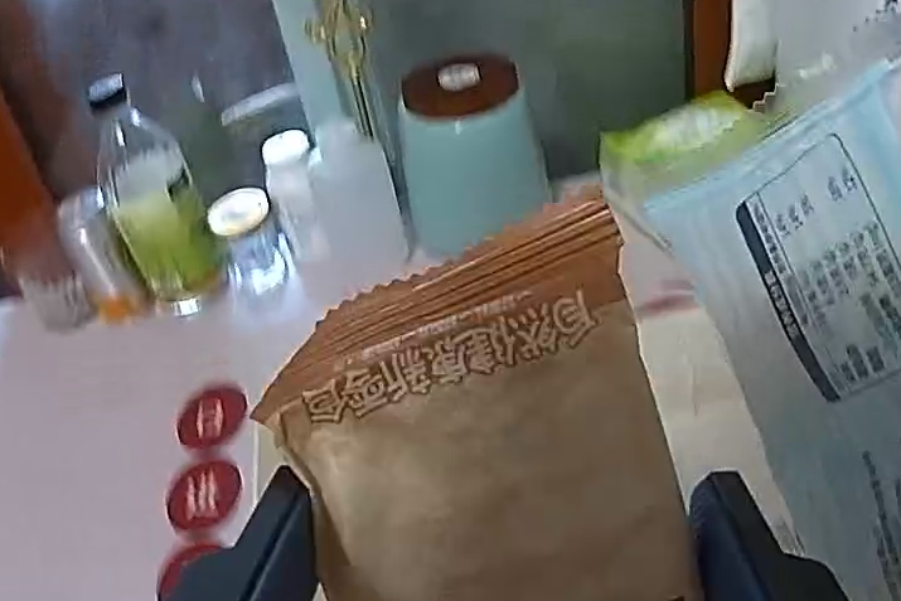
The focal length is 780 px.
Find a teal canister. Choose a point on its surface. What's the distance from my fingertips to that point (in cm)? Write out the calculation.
Where the fingertips would meet: at (496, 491), depth ≈ 13.1 cm
Teal canister: at (471, 150), depth ≈ 55.1 cm
Forward = object depth - fingertip depth = 55.1 - 13.1 = 42.0 cm
Right of the fingertips ≈ -1.8 cm
Down from the fingertips ≈ -13.4 cm
Total distance = √(forward² + right² + down²) = √(42.0² + (-1.8)² + (-13.4)²) = 44.1 cm
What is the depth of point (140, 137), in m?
0.545
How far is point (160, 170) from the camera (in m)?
0.557
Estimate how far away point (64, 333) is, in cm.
62.3
